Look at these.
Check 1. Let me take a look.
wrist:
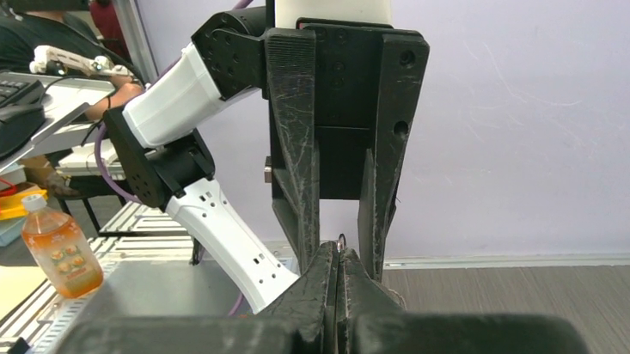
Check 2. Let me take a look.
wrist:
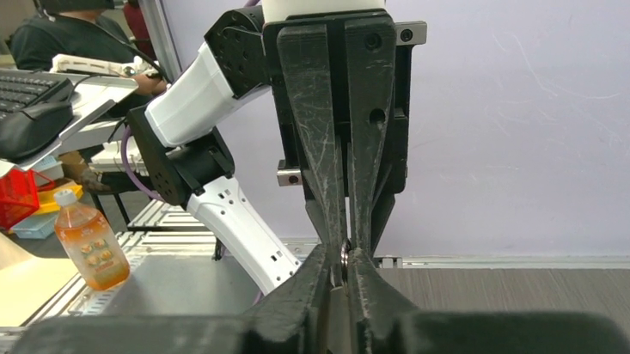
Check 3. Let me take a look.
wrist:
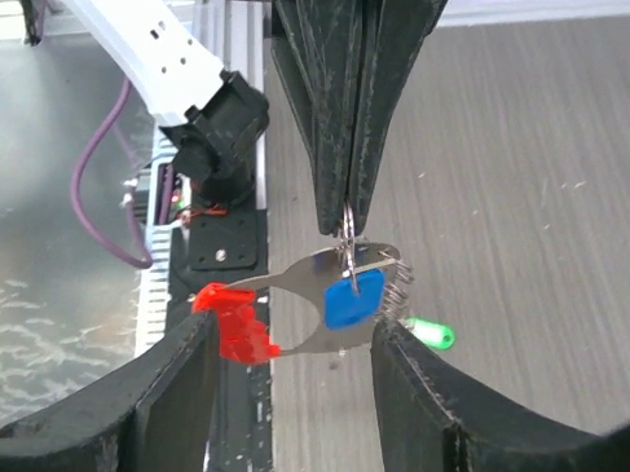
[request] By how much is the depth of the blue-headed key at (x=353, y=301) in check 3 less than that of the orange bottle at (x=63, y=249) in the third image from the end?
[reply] 0.450 meters
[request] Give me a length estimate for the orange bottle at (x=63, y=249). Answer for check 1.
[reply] approximately 0.199 meters
